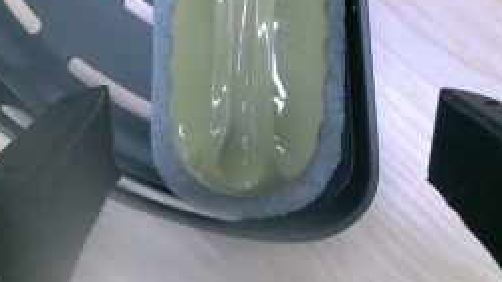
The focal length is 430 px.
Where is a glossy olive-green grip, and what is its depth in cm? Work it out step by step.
Position in the image: (251, 12)
Opposite edges: (173, 48), (324, 48)
Size in pixels = 324 − 173 = 151 px
True size ≈ 5.9 cm
Distance = focal length × true size ÷ size in pixels = 430 × 5.9 ÷ 151 = 16.8 cm
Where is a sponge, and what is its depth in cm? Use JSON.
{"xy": [251, 163], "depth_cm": 15.6}
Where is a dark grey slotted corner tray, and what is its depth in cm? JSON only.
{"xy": [92, 30], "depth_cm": 20.7}
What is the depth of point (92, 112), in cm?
8.6
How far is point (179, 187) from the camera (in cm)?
17.6
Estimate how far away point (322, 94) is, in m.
0.167
